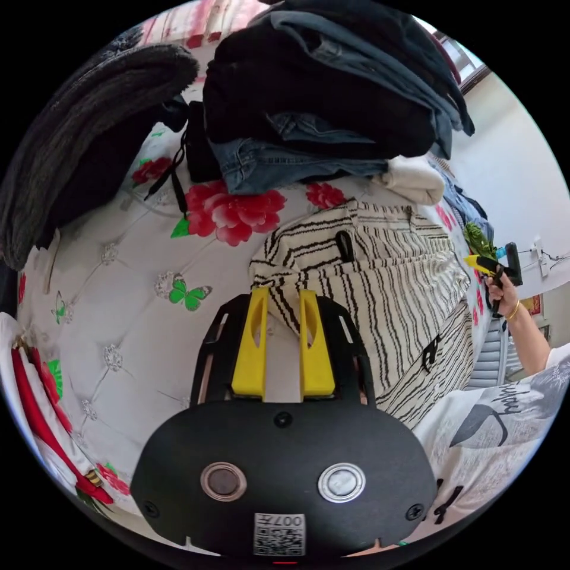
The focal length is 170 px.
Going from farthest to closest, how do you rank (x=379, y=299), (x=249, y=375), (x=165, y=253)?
(x=379, y=299), (x=165, y=253), (x=249, y=375)

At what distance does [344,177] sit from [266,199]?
19.9 centimetres

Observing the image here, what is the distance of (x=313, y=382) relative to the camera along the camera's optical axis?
63mm

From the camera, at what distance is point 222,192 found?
0.728 feet

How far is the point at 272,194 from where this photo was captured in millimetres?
243

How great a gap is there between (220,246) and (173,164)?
7.70 inches

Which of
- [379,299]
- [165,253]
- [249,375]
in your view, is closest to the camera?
[249,375]

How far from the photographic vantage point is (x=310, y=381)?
2.51 inches

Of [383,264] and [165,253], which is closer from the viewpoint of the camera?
[165,253]

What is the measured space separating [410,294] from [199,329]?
0.327 m

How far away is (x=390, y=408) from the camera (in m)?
0.202

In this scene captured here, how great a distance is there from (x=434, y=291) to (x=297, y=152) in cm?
36.3

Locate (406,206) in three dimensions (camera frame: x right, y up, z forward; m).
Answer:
(0.322, 0.222, 0.347)

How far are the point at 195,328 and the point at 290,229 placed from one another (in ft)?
0.592

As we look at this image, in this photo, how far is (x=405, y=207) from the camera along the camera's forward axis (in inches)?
13.55

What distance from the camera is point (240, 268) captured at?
0.204m

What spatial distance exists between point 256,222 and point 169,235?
0.123 m

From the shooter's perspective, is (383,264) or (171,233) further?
(383,264)

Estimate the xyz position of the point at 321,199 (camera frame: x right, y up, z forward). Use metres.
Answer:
(0.062, 0.159, 0.268)

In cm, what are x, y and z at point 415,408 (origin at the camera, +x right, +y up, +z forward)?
(25.4, -23.4, 21.5)

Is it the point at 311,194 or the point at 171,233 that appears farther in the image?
the point at 311,194

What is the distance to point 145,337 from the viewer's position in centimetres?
15.2

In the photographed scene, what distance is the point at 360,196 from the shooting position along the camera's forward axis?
30.1 cm
